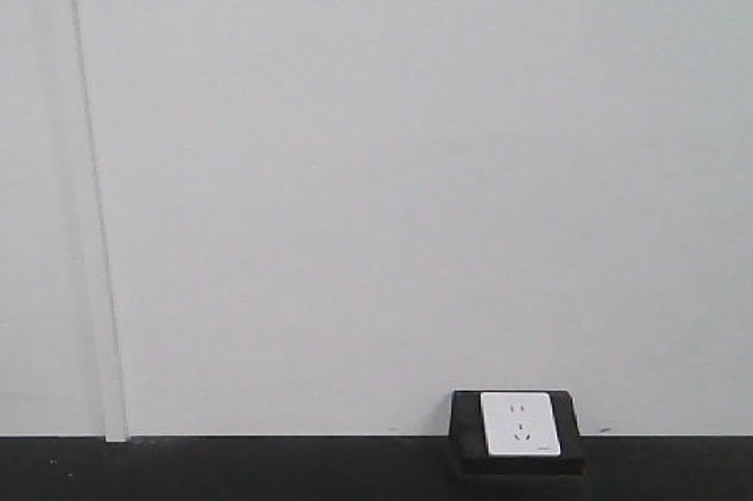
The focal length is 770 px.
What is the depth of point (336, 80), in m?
0.82
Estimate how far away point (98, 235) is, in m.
0.88
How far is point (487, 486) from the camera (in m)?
0.92
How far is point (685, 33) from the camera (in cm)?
80.5
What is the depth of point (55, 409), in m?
0.99
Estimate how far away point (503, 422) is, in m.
0.93
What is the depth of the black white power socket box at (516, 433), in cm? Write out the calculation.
Opposite edges: (516, 391), (516, 475)
Actual size ≈ 10.6 cm
Size in pixels = 475 - 391 = 84 px
Distance from the camera = focal length × actual size / size in pixels = 770 × 10.6 / 84 = 97.2 cm
